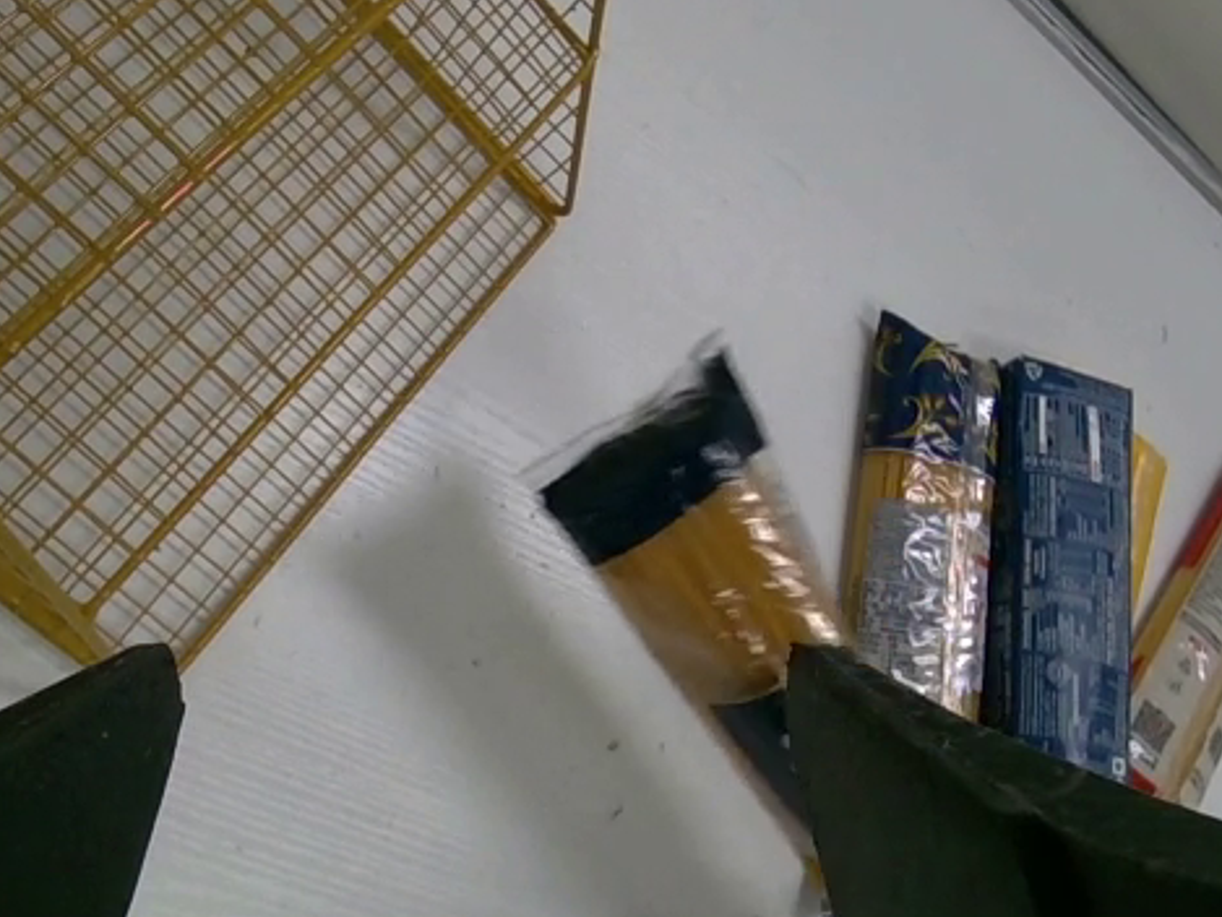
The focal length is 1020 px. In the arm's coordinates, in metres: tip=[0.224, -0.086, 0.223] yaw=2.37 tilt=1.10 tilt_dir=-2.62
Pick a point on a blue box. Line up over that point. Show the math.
Blue box: pixel (1061, 603)
Spot straight below the gripper: (183, 681)
Gap right in the image ≈ 0.392 m
Gap up in the image ≈ 0.037 m
Image right, in the arm's axes = (cos(yaw), sin(yaw)) = (cos(2.37), sin(2.37)) = (-0.717, 0.697)
Image up, in the arm's axes = (-sin(yaw), cos(yaw)) = (-0.697, -0.717)
Move = gap right × image right + gap up × image up = 0.392 × (-0.717, 0.697) + 0.037 × (-0.697, -0.717) = (-0.307, 0.247) m
New position = tip + move = (0.224, -0.086) + (-0.307, 0.247) = (-0.083, 0.161) m
Distance to move = √((-0.307)² + 0.247²) = 0.394 m
Lined up already (within 0.02 m)? 0.394 ≥ 0.02, so no
